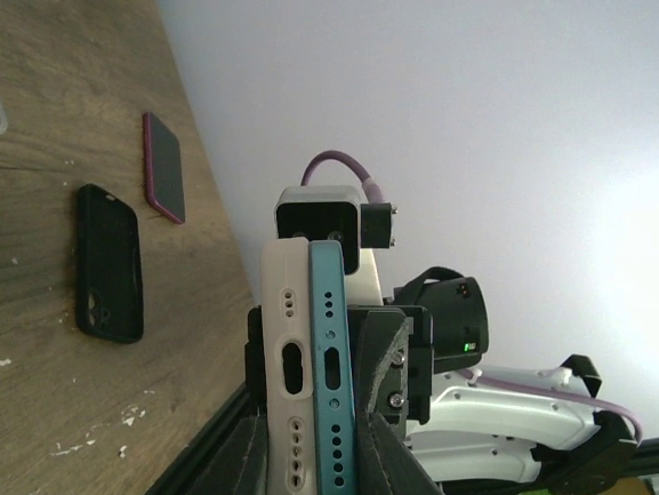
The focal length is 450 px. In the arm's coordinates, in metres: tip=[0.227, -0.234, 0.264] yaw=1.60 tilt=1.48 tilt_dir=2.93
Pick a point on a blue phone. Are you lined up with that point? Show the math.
Blue phone: at (332, 389)
Going straight down, the gripper lands at: (311, 441)
Offset right in the picture ≈ -0.007 m (as if seen from straight overhead; perspective puts the point's pixel right of the landing spot)
Offset up in the picture ≈ 0.006 m
Picture right, in the arm's axes = (cos(yaw), sin(yaw)) = (cos(1.60), sin(1.60)) = (-0.029, 1.000)
Picture up, in the arm's axes = (-sin(yaw), cos(yaw)) = (-1.000, -0.029)
Move = offset right * picture right + offset up * picture up = -0.007 * (-0.029, 1.000) + 0.006 * (-1.000, -0.029) = (-0.006, -0.007) m
Target = tip + move = (0.227, -0.234) + (-0.006, -0.007) = (0.221, -0.241) m
Distance to move = sqrt((-0.006)^2 + (-0.007)^2) = 0.009 m
Lined up (within 0.02 m)? 0.009 < 0.02, so yes
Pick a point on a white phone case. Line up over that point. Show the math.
White phone case: at (287, 389)
Going straight down, the gripper lands at: (311, 441)
Offset right in the picture ≈ -0.009 m
Offset up in the picture ≈ 0.008 m
Picture right, in the arm's axes = (cos(yaw), sin(yaw)) = (cos(1.60), sin(1.60)) = (-0.029, 1.000)
Picture up, in the arm's axes = (-sin(yaw), cos(yaw)) = (-1.000, -0.029)
Move = offset right * picture right + offset up * picture up = -0.009 * (-0.029, 1.000) + 0.008 * (-1.000, -0.029) = (-0.008, -0.009) m
Target = tip + move = (0.227, -0.234) + (-0.008, -0.009) = (0.219, -0.243) m
Distance to move = sqrt((-0.008)^2 + (-0.009)^2) = 0.012 m
Already lined up (within 0.02 m)? 0.012 < 0.02, so yes
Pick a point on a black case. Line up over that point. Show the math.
Black case: at (110, 263)
Going straight down, the gripper lands at: (311, 441)
Offset right in the picture ≈ 0.093 m (as if seen from straight overhead; perspective puts the point's pixel left of the landing spot)
Offset up in the picture ≈ 0.290 m
Picture right, in the arm's axes = (cos(yaw), sin(yaw)) = (cos(1.60), sin(1.60)) = (-0.029, 1.000)
Picture up, in the arm's axes = (-sin(yaw), cos(yaw)) = (-1.000, -0.029)
Move = offset right * picture right + offset up * picture up = 0.093 * (-0.029, 1.000) + 0.290 * (-1.000, -0.029) = (-0.293, 0.085) m
Target = tip + move = (0.227, -0.234) + (-0.293, 0.085) = (-0.066, -0.149) m
Distance to move = sqrt((-0.293)^2 + 0.085^2) = 0.305 m
Already lined up (within 0.02 m)? 0.305 >= 0.02, so no
